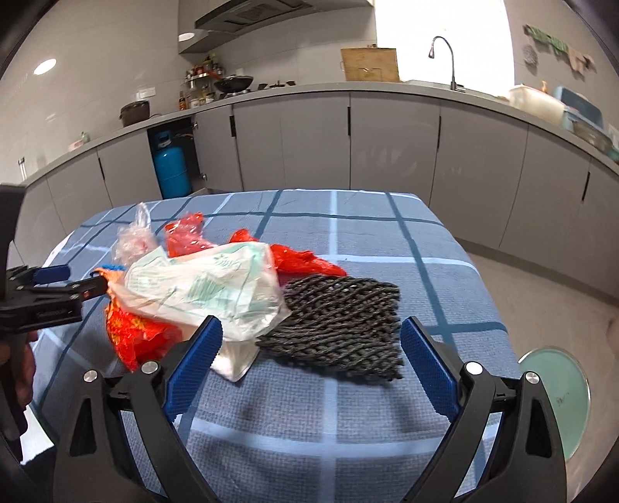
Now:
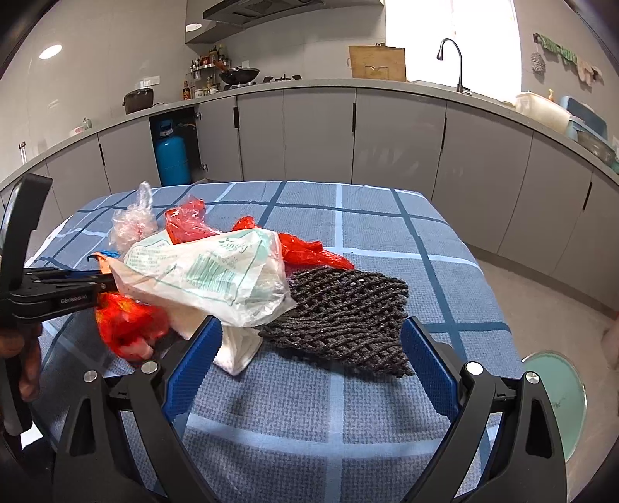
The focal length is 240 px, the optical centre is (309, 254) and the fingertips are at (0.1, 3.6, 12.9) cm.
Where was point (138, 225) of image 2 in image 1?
[143, 240]
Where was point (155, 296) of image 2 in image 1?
[160, 318]
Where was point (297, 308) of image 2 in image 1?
[292, 316]
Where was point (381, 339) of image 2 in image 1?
[371, 344]
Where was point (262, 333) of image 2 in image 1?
[259, 343]
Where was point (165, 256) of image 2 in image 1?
[164, 277]
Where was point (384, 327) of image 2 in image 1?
[377, 332]
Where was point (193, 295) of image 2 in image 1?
[195, 315]
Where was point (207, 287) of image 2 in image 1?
[207, 306]
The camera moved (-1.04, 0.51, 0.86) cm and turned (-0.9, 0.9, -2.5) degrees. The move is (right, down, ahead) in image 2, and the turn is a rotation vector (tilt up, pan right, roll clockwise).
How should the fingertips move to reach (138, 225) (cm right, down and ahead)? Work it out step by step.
In image 1: (143, 240)
Lens distortion: too large to triangulate
Estimated depth ≈ 23.8 cm
Right of the camera ≈ -21.1 cm
Down from the camera ≈ -3.6 cm
From the fingertips = (right, down, depth) − fingertips = (-21.1, -3.6, 23.8) − (0.1, 3.6, 12.9) = (-21.2, -7.2, 10.9) cm
Between the fingers? no
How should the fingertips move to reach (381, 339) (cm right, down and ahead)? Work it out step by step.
In image 1: (371, 344)
Lens distortion: small
Without the rotation = (371, 344) rotated by (0.9, -0.9, 2.5) degrees = (363, 342)
Parallax in x = 363 − 381 = -18 px
Pixels from centre = 363 − 309 = 54 px
Depth = (focal length × move right − pixels from centre × move ahead) ÷ parallax = (240 × (-1.04) − 54 × 0.86) ÷ (-18) = (-249.6 − 46.44) ÷ (-18) = -296.04 ÷ (-18) = 16.4 cm
Right of the camera ≈ 5.3 cm
Down from the camera ≈ 6.3 cm
From the fingertips = (right, down, depth) − fingertips = (5.3, 6.3, 16.4) − (0.1, 3.6, 12.9) = (5.2, 2.7, 3.5) cm
Between the fingers? no
